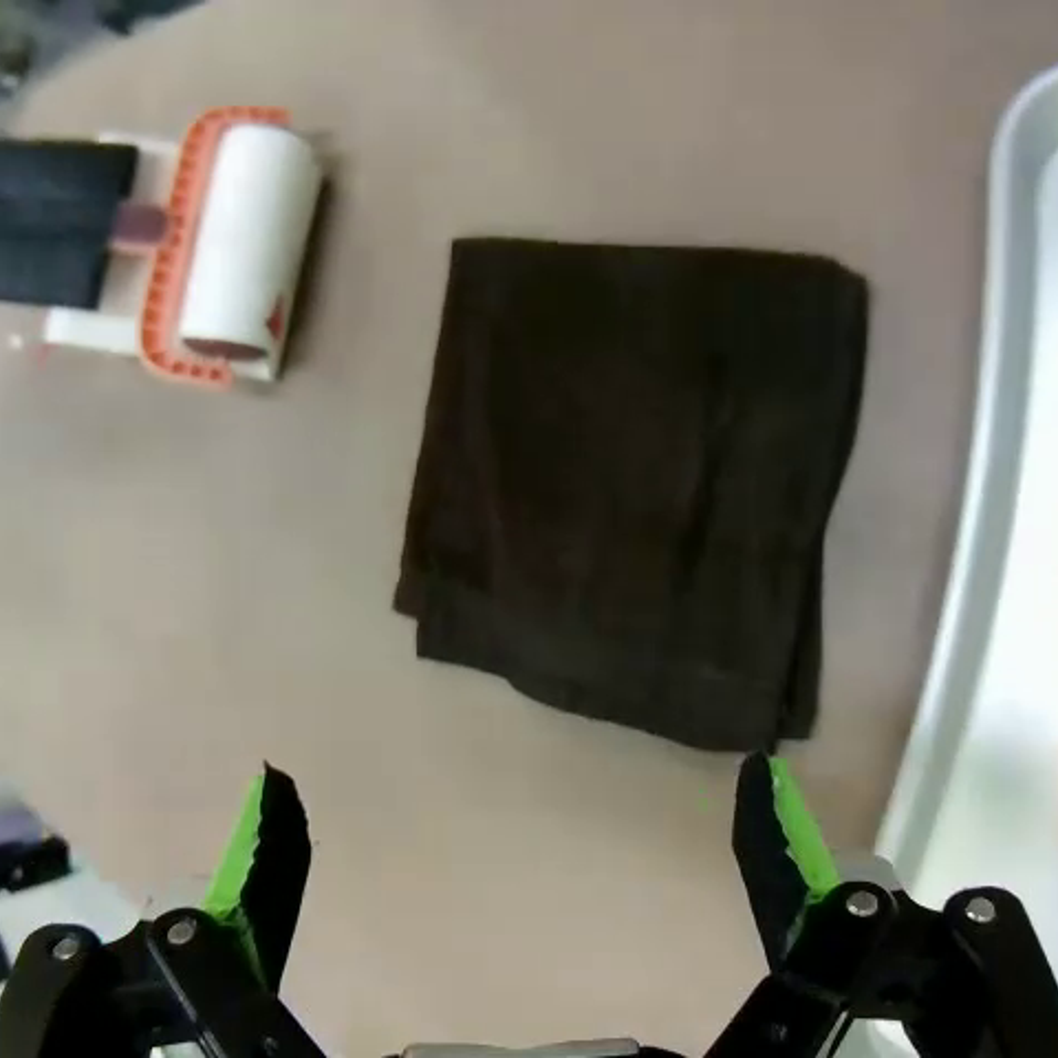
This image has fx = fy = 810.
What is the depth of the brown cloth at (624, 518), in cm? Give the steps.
Actual size ≈ 16.8 cm
Edges: (597, 717), (662, 247)
Apparent size = √((662 - 597)² + (717 - 247)²) = 474 px
Depth = focal length × actual size / apparent size = 810 × 16.8 / 474 = 28.7 cm
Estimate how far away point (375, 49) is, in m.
0.360
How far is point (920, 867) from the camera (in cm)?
21.3
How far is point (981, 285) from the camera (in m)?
0.216
